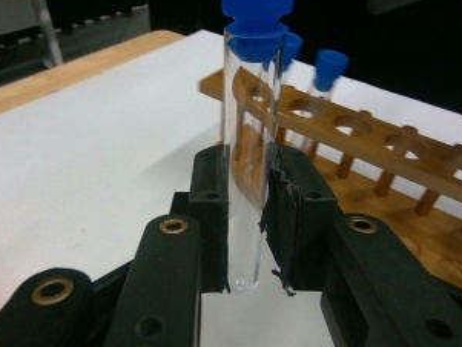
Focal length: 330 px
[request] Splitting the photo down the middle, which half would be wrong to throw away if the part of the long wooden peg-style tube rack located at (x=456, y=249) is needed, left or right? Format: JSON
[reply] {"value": "right"}
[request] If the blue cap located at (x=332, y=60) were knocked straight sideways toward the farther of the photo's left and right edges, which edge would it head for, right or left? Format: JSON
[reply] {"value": "left"}
